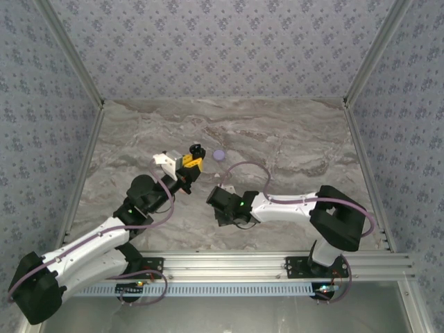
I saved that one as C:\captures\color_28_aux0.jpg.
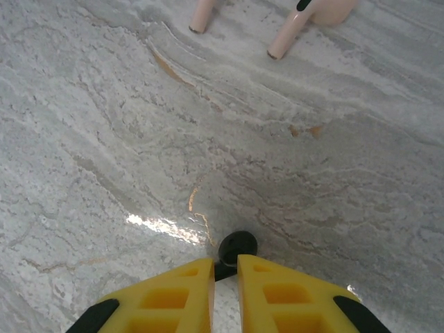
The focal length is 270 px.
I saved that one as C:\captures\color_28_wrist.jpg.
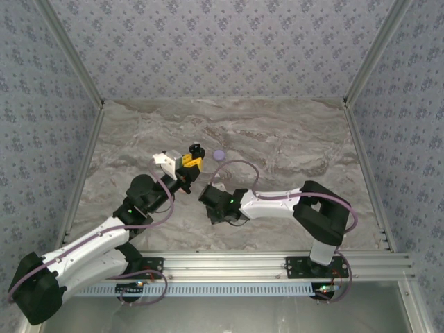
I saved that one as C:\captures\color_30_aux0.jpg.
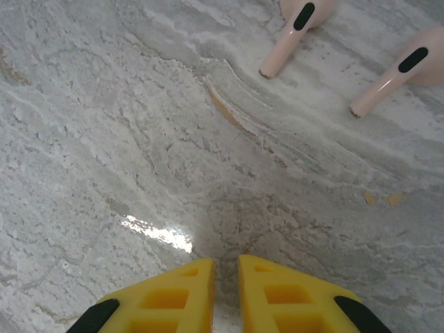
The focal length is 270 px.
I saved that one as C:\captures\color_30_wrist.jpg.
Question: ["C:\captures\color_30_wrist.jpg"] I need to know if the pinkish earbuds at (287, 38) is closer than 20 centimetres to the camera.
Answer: yes

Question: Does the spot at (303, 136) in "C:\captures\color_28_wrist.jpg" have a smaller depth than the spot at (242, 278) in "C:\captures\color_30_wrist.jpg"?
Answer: no

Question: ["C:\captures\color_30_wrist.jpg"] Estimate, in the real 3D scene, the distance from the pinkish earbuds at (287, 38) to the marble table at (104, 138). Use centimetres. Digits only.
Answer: 7.6

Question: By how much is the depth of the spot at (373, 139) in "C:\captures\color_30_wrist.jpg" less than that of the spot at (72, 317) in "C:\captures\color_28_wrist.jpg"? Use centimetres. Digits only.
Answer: 4.3

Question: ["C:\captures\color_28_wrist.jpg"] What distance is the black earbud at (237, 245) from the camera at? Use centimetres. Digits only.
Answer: 10.5

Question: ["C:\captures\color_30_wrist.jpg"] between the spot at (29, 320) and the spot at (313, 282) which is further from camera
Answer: spot at (29, 320)

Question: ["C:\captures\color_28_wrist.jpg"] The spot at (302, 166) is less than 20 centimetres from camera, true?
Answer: yes

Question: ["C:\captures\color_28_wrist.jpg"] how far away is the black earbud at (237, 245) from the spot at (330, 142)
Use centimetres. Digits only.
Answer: 5.3

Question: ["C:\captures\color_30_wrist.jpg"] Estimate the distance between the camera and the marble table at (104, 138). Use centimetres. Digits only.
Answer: 10.6

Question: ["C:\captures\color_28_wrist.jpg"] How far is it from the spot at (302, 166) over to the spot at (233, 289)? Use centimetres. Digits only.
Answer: 5.8

